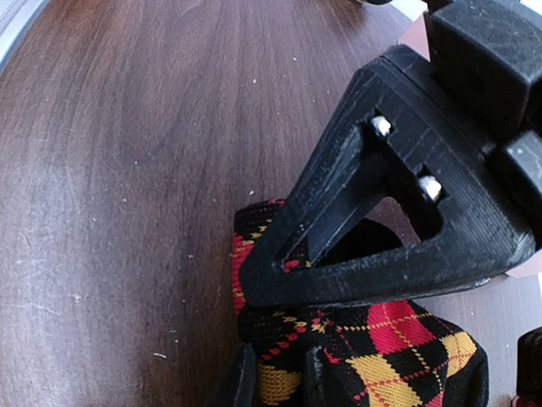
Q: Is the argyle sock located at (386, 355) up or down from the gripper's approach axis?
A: Move down.
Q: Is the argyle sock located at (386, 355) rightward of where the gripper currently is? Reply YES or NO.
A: YES
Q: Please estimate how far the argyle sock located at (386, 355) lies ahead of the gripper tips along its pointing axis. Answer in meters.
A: It's 0.016 m.
